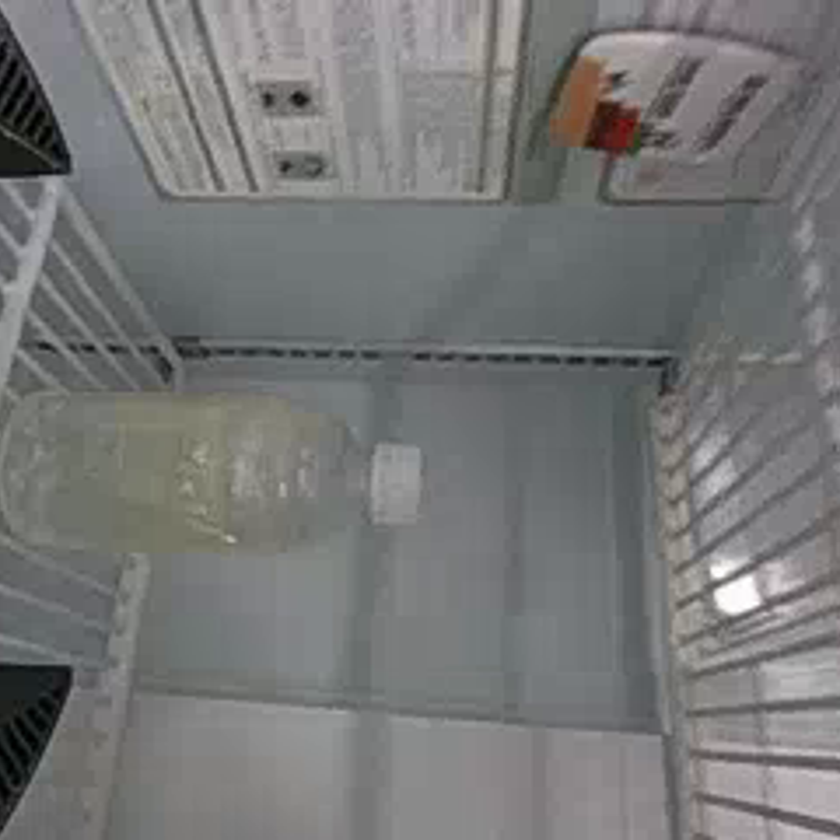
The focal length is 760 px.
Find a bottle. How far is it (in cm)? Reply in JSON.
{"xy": [183, 470], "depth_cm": 26.4}
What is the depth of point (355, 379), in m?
0.449
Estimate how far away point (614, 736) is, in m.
0.358
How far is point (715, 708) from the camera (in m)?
0.314
